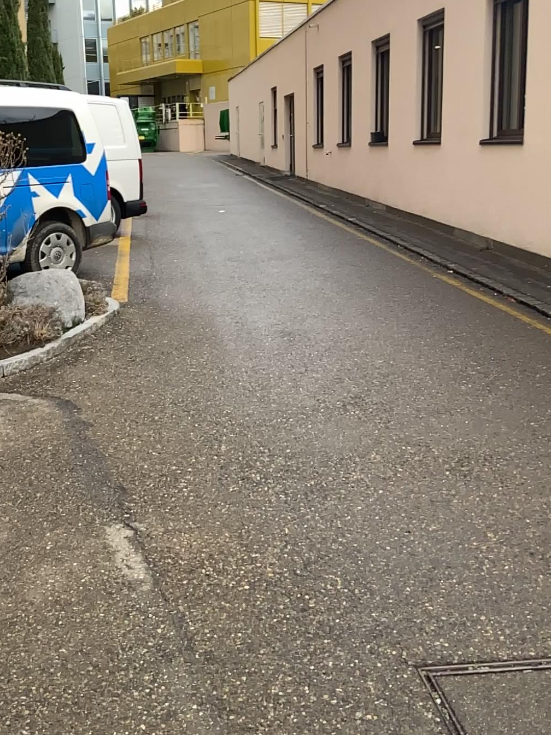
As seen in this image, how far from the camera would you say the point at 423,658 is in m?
2.67

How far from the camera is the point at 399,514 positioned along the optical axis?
11.7 feet

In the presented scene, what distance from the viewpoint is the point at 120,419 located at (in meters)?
4.51

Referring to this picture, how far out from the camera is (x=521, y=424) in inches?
182

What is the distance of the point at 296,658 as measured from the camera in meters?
2.64

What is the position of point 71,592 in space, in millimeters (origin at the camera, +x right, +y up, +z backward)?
(-677, -741, -2918)

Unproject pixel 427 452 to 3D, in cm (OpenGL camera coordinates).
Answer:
(72, -40, -421)

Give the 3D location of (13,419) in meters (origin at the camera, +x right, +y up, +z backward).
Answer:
(-1.36, -0.27, -4.49)

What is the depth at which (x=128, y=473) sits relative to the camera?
3.87 meters

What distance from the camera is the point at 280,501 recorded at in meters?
3.65

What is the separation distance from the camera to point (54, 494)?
12.0 feet

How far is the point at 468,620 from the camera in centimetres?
287

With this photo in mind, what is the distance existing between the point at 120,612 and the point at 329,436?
1775 millimetres
